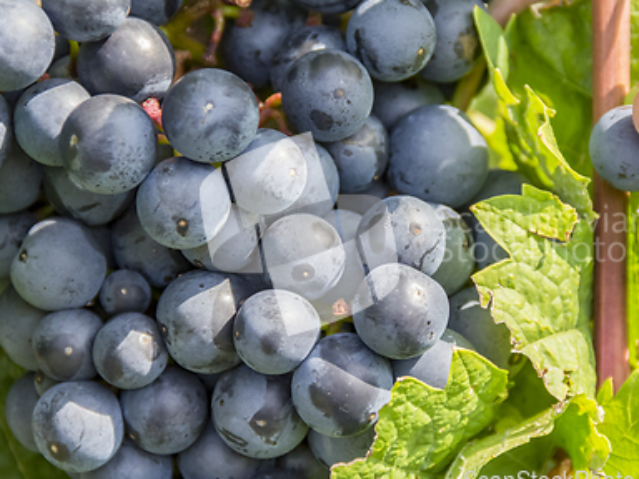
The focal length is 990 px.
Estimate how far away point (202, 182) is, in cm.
13.4
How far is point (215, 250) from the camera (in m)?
0.14
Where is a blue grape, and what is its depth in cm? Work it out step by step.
Position in the image: (438, 155)
Edge pixels: (396, 123), (480, 187)
Span in the image = sqrt((480 - 396)^2 + (187 - 123)^2) = 106 px
Real span: about 1.6 cm
Distance from the camera = focal length * real span / span in the image = 990 * 1.6 / 106 = 14.9 cm
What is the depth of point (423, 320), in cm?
13.7
